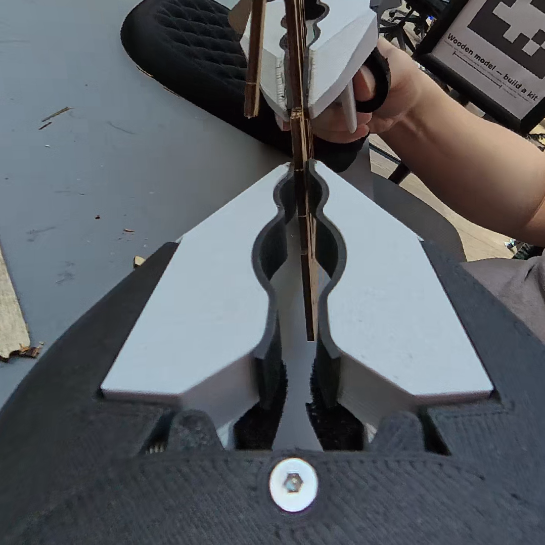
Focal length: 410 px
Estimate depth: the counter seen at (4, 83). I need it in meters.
Approx. 0.185 meters
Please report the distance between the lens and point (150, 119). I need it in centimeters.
Approx. 22.2 centimeters
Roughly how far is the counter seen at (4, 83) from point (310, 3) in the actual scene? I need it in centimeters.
Approx. 15.5 centimeters
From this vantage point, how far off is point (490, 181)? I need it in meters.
Approx. 0.338 meters
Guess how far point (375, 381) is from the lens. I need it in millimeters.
Approx. 70 millimeters
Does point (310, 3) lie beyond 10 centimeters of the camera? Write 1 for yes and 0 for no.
1
